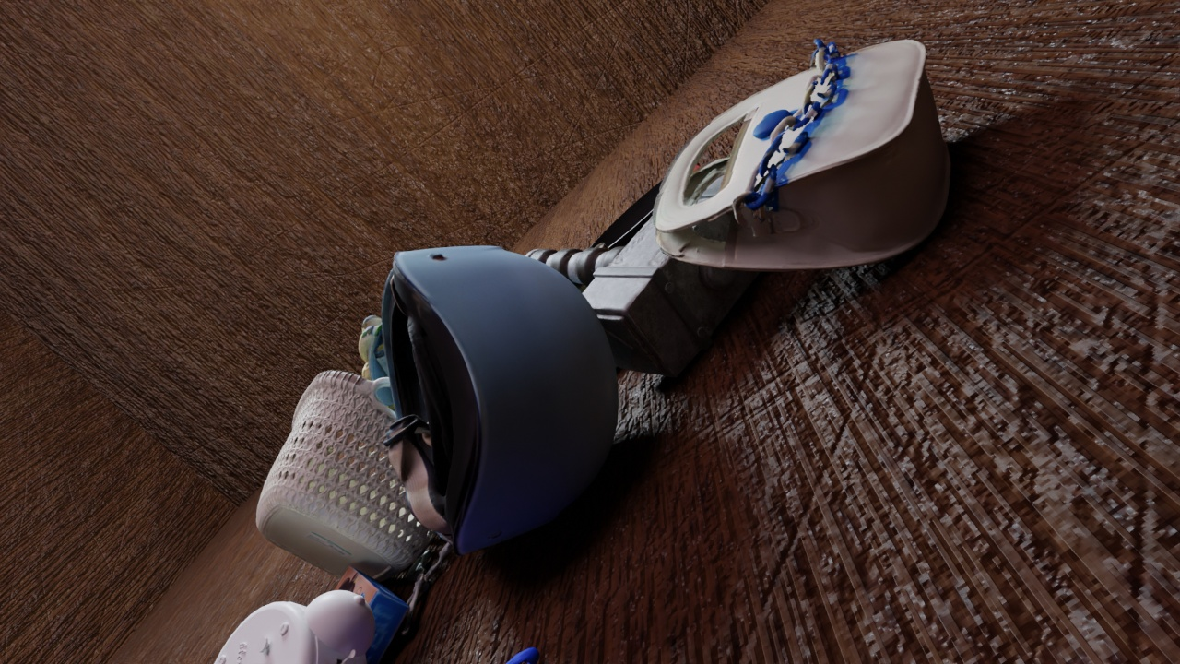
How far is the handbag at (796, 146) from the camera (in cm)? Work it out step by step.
Opposite edges: (660, 185), (950, 184)
True span ≈ 19.8 cm
Span in pixels = √((950 − 660)² + (185 − 184)²) = 290 px
Focal length ≈ 850 px
Distance = focal length × true span / span in pixels = 850 × 19.8 / 290 = 58.0 cm
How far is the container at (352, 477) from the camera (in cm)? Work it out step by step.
Opposite edges: (337, 370), (337, 576)
True span ≈ 20.0 cm
Span in pixels = 576 − 370 = 206 px
Distance = focal length × true span / span in pixels = 850 × 20.0 / 206 = 82.5 cm
